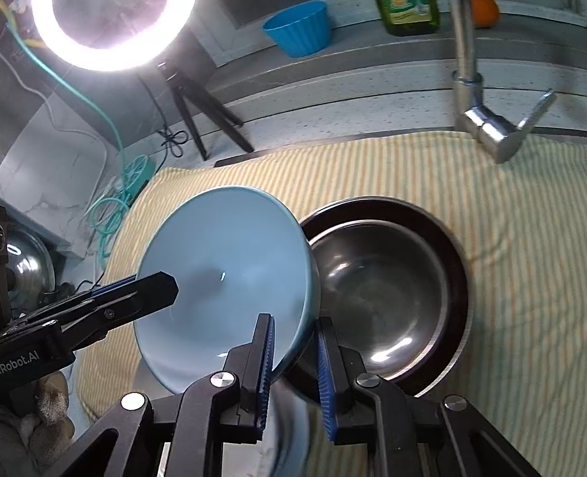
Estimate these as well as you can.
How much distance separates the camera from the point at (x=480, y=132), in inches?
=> ~9.2 in
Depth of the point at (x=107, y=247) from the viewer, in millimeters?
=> ~542 mm
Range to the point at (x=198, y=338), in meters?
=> ~0.153 m
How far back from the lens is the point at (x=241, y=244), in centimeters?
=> ~15.6 cm
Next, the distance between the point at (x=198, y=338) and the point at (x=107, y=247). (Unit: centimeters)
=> ~52.7 cm
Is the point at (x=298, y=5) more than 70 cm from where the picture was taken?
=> no
